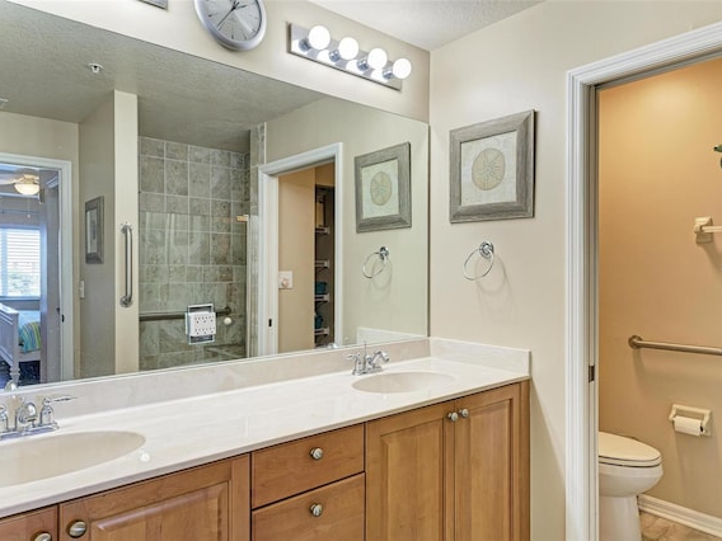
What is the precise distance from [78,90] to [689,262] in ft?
9.13

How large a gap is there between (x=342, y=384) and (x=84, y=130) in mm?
1236

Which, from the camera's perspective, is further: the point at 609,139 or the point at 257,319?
the point at 609,139

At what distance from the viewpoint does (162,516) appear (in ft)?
3.43

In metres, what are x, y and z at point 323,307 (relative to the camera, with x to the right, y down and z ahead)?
(-0.17, 0.17, 2.10)

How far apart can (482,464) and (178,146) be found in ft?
5.27

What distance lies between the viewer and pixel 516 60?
1.99m

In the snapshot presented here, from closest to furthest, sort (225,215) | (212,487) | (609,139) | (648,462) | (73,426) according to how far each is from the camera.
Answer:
(212,487)
(73,426)
(225,215)
(648,462)
(609,139)

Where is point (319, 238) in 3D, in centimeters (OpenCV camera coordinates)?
(-18, -14, 212)

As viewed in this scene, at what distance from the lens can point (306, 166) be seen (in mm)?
2074

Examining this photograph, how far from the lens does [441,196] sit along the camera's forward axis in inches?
90.5

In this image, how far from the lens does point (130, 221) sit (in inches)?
61.6

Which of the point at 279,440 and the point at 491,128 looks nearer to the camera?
the point at 279,440

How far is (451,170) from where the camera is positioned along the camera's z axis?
2.24 m

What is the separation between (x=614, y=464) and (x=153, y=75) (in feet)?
7.97

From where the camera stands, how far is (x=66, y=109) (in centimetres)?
144

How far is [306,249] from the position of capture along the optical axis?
2.07 meters

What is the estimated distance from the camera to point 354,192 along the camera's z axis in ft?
7.24

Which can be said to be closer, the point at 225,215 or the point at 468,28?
the point at 225,215

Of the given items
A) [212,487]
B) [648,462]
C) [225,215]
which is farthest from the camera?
[648,462]

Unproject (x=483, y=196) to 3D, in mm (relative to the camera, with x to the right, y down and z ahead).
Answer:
(546, -331, 2113)

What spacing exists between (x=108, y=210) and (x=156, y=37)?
22.8 inches

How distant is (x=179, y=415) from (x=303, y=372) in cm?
58
